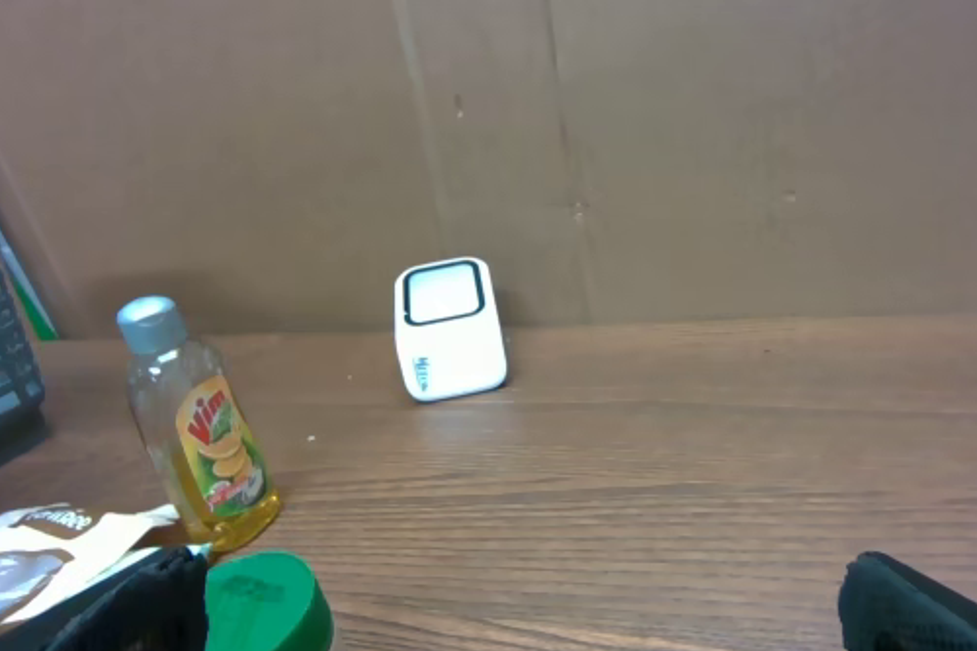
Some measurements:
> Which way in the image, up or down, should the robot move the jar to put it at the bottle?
up
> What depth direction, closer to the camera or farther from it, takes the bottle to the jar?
closer
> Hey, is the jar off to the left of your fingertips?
yes
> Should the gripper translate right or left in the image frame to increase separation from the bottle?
right
